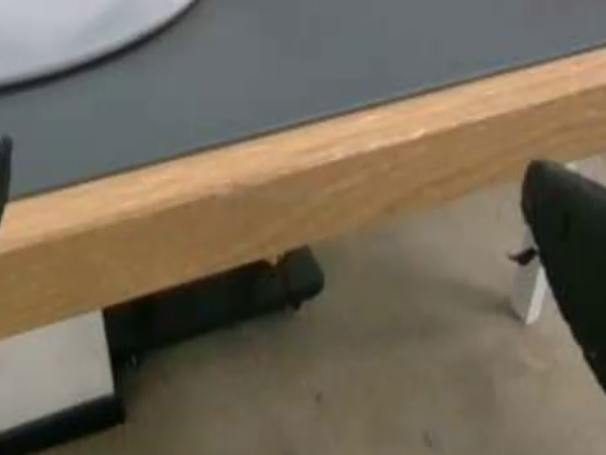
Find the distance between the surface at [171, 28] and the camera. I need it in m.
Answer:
Around 0.234 meters
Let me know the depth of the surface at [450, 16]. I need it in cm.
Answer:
Around 24.4 centimeters
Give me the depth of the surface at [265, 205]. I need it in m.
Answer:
Around 0.176 meters
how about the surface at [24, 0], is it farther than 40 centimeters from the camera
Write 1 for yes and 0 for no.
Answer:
0
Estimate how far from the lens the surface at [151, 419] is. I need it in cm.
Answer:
Around 110.7 centimeters
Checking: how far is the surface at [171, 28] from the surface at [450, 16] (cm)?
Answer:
Around 10.7 centimeters
